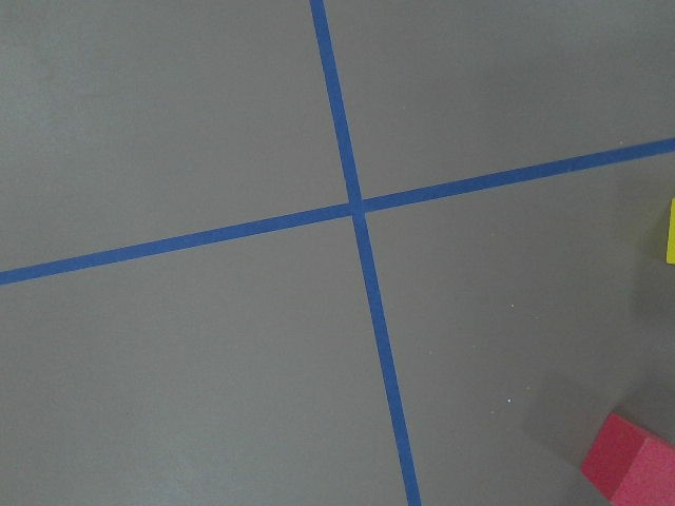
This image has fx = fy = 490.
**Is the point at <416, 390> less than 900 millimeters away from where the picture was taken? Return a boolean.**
True

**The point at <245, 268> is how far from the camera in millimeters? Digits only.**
374

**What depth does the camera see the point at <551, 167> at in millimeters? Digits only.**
362

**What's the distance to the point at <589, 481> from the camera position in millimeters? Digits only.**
368

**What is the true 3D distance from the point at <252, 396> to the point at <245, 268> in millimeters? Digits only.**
99

